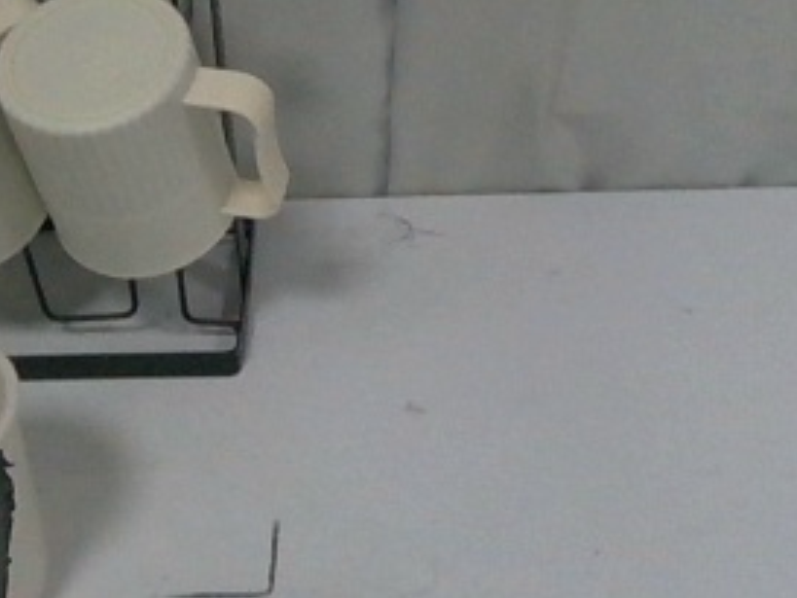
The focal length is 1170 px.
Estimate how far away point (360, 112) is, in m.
0.603
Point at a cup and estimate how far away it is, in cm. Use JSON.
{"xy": [112, 103], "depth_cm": 41.6}
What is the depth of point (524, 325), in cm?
54.3
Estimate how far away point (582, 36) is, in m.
0.574
